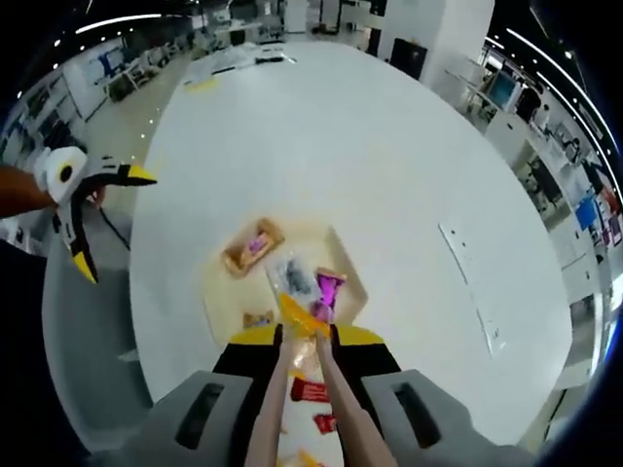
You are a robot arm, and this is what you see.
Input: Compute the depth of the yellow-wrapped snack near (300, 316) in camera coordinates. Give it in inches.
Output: 5.5
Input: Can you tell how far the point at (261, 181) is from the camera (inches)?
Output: 14.4
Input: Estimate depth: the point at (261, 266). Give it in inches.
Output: 11.2
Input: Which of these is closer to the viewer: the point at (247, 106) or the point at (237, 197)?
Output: point at (237, 197)
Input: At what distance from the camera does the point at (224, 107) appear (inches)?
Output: 19.9
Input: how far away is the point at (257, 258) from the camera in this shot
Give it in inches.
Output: 11.0
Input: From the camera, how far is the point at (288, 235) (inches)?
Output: 12.0
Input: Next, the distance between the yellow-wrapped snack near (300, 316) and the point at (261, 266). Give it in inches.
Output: 6.2
